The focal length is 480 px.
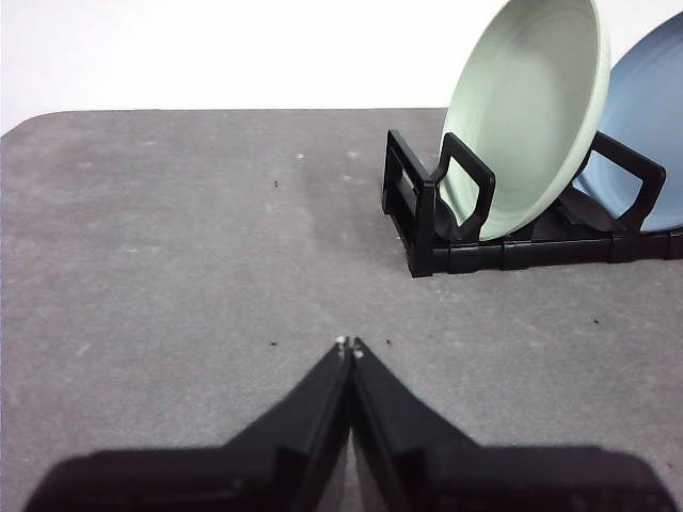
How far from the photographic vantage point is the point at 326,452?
0.090 meters

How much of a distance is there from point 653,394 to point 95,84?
0.750 m

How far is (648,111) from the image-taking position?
44.2 centimetres

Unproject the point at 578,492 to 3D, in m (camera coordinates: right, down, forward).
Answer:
(0.024, 0.025, 0.052)

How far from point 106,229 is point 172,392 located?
0.681ft

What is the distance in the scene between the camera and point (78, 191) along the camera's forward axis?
1.567 ft

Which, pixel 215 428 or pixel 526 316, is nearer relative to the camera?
pixel 215 428

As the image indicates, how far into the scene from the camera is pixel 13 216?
1.416 feet

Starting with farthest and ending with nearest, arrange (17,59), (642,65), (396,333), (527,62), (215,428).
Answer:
1. (17,59)
2. (642,65)
3. (527,62)
4. (396,333)
5. (215,428)

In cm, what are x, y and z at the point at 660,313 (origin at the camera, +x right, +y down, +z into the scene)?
(21.5, 3.9, 33.7)

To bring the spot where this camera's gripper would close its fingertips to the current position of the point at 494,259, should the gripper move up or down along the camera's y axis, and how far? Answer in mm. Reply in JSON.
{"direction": "up", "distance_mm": 24}

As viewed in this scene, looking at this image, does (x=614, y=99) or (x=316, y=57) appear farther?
(x=316, y=57)

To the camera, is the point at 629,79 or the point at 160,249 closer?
the point at 160,249

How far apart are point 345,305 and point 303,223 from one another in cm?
12.3

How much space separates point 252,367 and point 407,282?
136 millimetres

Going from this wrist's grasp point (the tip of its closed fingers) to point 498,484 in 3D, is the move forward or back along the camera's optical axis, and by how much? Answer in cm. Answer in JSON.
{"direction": "back", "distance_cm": 8.1}

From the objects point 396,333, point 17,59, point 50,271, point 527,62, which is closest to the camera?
point 396,333

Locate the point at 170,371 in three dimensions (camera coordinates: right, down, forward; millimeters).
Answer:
(-103, 66, 280)

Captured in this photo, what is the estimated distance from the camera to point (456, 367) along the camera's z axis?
290 millimetres

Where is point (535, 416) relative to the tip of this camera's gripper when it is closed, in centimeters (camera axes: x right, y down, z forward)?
(9.9, 5.9, 12.8)

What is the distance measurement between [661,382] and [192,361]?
0.275 m

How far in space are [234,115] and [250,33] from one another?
11.4 centimetres

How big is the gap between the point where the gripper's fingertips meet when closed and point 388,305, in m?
0.208

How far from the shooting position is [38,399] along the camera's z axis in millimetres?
261

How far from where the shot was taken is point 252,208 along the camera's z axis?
1.498ft

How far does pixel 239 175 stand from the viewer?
0.522m

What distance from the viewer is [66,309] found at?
0.324m
